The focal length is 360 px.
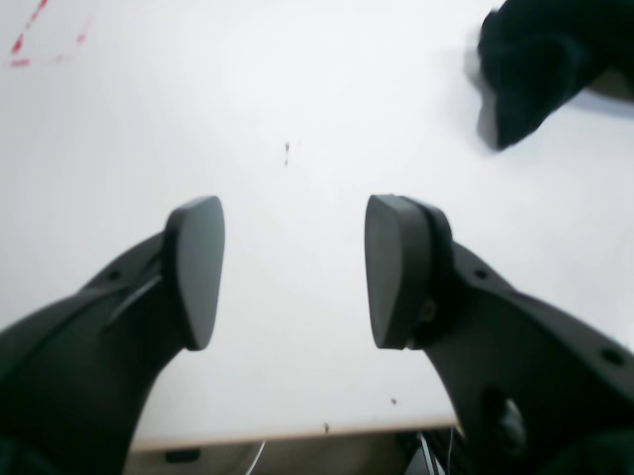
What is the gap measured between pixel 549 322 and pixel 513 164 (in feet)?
0.73

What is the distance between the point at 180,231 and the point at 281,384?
0.13 meters

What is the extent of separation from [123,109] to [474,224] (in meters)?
0.31

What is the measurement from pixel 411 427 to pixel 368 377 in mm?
30

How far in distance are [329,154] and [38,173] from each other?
0.787 ft

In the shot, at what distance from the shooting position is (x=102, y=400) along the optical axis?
6.7cm

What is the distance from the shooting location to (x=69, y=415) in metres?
0.06

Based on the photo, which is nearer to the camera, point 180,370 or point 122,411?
point 122,411

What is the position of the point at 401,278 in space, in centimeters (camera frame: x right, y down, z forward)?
(1.9, 0.9, 8.3)

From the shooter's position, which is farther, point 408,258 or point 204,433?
point 204,433

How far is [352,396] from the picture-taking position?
184mm

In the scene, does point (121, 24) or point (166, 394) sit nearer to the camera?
point (166, 394)

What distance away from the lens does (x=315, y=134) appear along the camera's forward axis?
11.21 inches

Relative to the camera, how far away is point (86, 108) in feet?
1.07

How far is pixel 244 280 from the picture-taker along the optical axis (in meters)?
0.22

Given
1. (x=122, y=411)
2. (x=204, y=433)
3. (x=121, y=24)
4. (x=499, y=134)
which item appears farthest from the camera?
(x=121, y=24)

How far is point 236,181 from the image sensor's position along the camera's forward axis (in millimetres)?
265

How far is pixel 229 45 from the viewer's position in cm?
36.1

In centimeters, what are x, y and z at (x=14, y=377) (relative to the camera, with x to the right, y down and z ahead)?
(-4.5, 2.1, 5.1)

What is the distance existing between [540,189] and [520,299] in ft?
0.68

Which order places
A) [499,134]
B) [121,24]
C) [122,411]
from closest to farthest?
[122,411]
[499,134]
[121,24]

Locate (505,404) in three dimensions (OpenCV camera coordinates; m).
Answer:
(0.036, 0.032, 0.070)

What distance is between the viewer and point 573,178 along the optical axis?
0.24m
